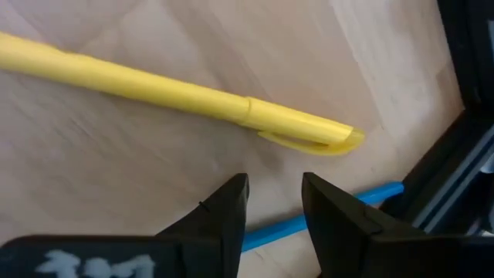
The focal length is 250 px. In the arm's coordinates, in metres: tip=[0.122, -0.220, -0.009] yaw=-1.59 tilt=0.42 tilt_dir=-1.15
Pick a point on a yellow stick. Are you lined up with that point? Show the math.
Yellow stick: at (177, 92)
Where the gripper would land: (266, 177)
Gap right in the picture ≈ -0.039 m
Gap up in the picture ≈ 0.038 m
Picture right, in the arm's axes = (cos(yaw), sin(yaw)) = (cos(-1.59), sin(-1.59)) = (-0.019, -1.000)
Picture up, in the arm's axes = (-sin(yaw), cos(yaw)) = (1.000, -0.019)
Move = gap right * picture right + gap up * picture up = -0.039 * (-0.019, -1.000) + 0.038 * (1.000, -0.019) = (0.039, 0.038) m
Target = tip + move = (0.122, -0.220) + (0.039, 0.038) = (0.161, -0.182) m
Length of the move = sqrt(0.039^2 + 0.038^2) = 0.054 m
Lined up (within 0.02 m)? 0.054 >= 0.02, so no
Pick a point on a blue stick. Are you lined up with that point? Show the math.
Blue stick: at (279, 227)
Where the gripper would land: (266, 177)
Gap right in the picture ≈ 0.006 m
Gap up in the picture ≈ -0.025 m
Picture right, in the arm's axes = (cos(yaw), sin(yaw)) = (cos(-1.59), sin(-1.59)) = (-0.019, -1.000)
Picture up, in the arm's axes = (-sin(yaw), cos(yaw)) = (1.000, -0.019)
Move = gap right * picture right + gap up * picture up = 0.006 * (-0.019, -1.000) + (-0.025) * (1.000, -0.019) = (-0.025, -0.006) m
Target = tip + move = (0.122, -0.220) + (-0.025, -0.006) = (0.097, -0.226) m
Length of the move = sqrt((-0.025)^2 + (-0.006)^2) = 0.026 m
Lined up (within 0.02 m)? 0.026 >= 0.02, so no
